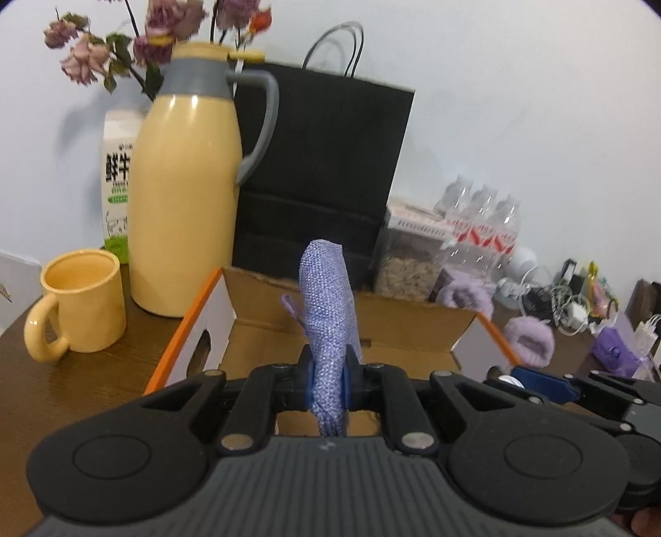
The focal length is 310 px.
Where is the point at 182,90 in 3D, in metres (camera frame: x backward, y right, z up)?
(-0.248, -0.149, 0.189)

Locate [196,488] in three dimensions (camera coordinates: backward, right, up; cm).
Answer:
(-4.3, -2.4, -3.9)

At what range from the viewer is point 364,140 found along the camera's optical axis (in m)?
0.401

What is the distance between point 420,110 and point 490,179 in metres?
0.200

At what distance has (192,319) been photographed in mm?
235

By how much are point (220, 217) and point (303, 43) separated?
35.7cm

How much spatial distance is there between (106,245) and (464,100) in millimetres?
655

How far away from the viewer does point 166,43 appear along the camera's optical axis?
0.804 ft

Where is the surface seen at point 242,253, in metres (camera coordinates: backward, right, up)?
(-0.466, -0.133, 0.036)

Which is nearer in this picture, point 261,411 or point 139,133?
point 261,411

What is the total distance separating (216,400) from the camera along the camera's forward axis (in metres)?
0.084

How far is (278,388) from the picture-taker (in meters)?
0.097

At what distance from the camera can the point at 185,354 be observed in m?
0.213

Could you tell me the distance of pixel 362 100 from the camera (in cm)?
37.8

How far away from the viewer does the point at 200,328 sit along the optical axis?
24.9 centimetres

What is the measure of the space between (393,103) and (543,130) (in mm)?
396

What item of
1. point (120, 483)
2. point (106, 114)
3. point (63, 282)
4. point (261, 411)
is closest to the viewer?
point (120, 483)

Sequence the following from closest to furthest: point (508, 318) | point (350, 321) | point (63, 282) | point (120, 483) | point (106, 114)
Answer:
point (120, 483)
point (350, 321)
point (63, 282)
point (106, 114)
point (508, 318)

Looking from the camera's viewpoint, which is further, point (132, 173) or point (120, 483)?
point (132, 173)

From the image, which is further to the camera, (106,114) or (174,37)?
(106,114)

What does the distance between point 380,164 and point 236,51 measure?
248 mm

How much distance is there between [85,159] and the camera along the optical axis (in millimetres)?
466

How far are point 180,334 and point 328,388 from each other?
148mm
